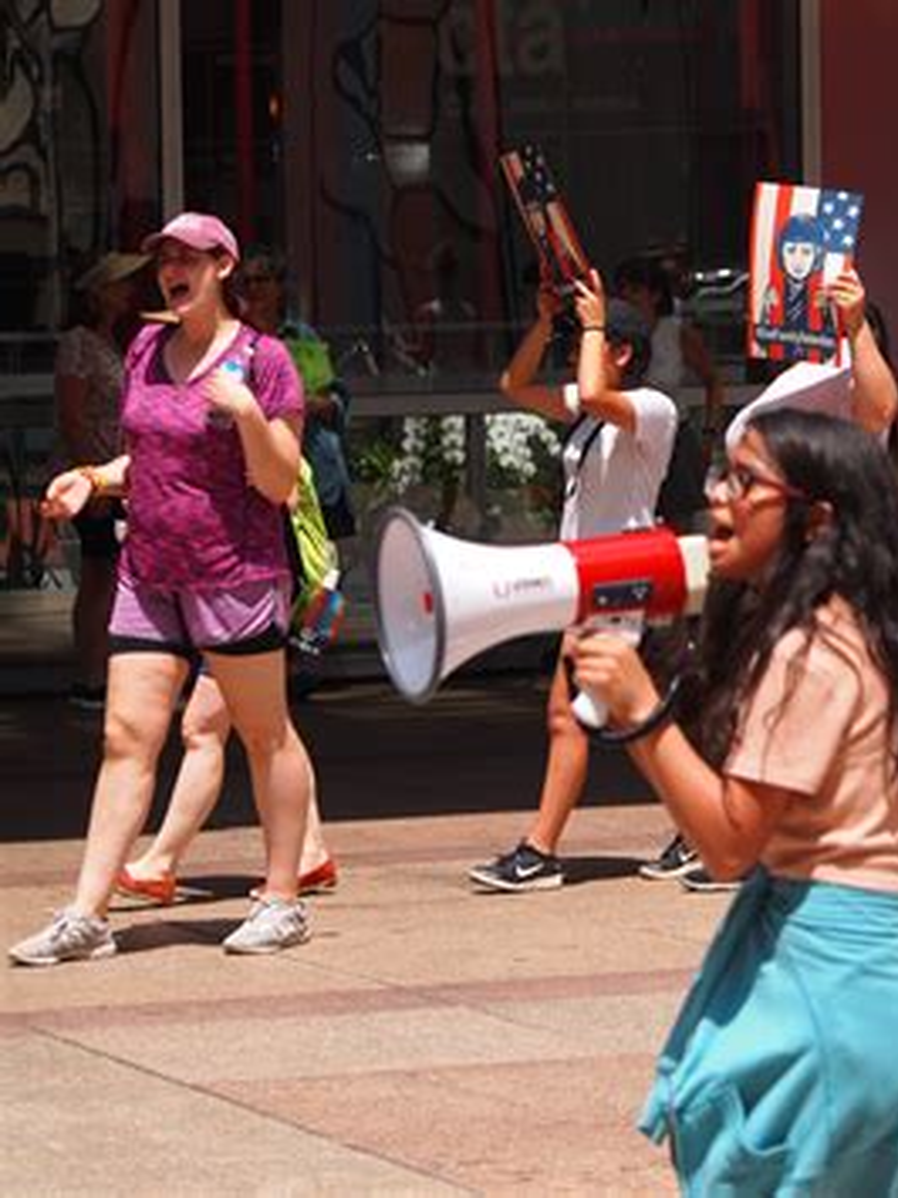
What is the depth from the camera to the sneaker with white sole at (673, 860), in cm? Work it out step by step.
Edge pixels: (641, 877), (684, 840)
Real size across the view ≈ 15.9 cm
Size in the image = √((684 - 641)² + (877 - 840)²) = 57 px
Focal length ≈ 3900 px
Depth = focal length × real size / size in the image = 3900 × 15.9 / 57 = 1087.9 cm
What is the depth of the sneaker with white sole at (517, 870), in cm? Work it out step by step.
Edge pixels: (468, 875), (561, 863)
Real size across the view ≈ 25.5 cm
Size in the image = √((561 - 468)² + (875 - 863)²) = 94 px
Depth = focal length × real size / size in the image = 3900 × 25.5 / 94 = 1058.0 cm
